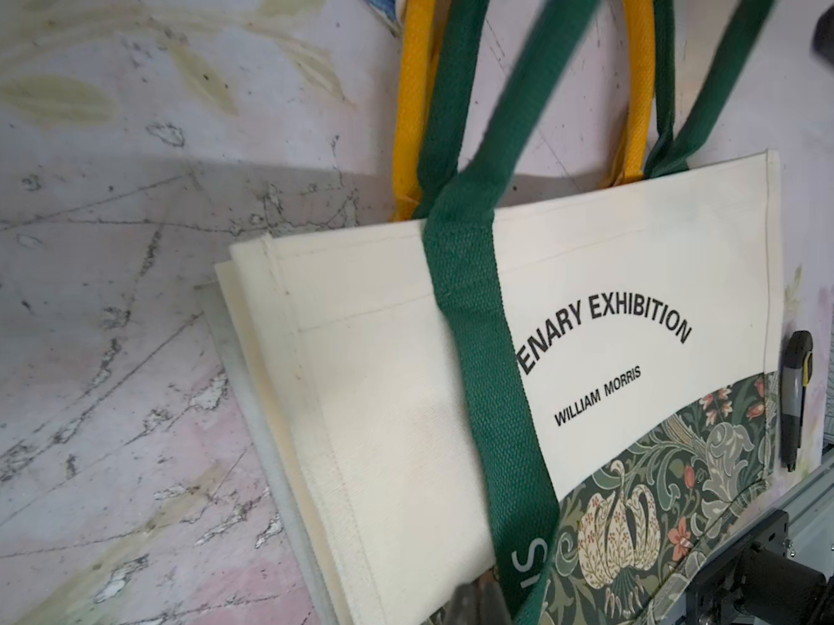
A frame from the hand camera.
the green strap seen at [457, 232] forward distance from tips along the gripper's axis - 11.8 centimeters
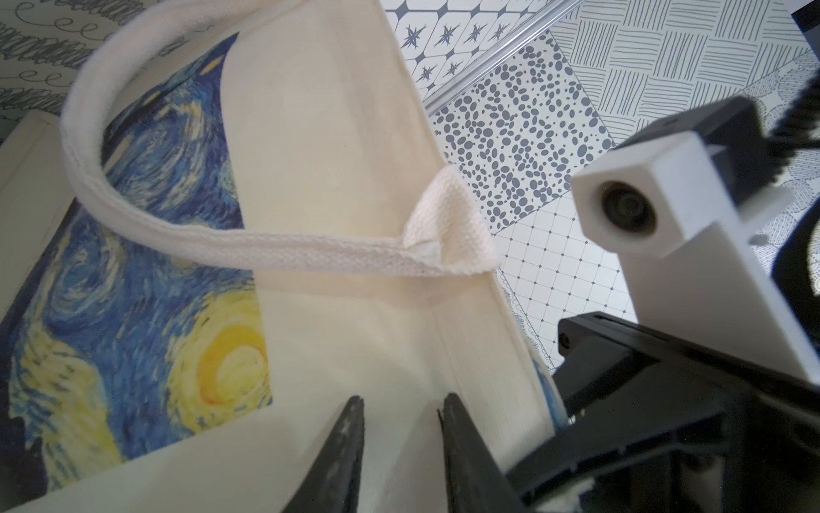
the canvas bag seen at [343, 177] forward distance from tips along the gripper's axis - 5.1 centimeters
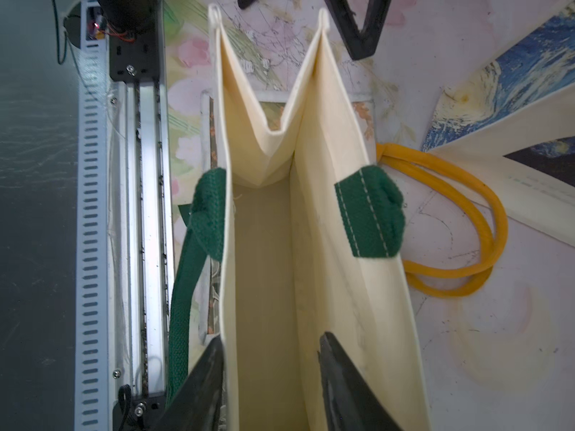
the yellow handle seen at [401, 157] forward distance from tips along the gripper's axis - 27.8 centimeters
